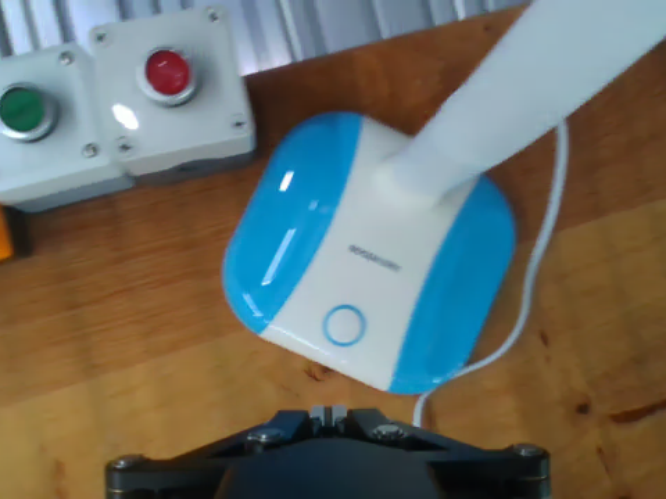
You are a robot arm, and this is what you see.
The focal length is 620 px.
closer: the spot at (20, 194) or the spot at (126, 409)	spot at (20, 194)
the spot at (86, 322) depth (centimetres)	40.3
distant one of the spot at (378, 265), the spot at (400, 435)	spot at (378, 265)
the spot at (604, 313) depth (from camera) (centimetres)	43.8
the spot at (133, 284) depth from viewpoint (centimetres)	40.7
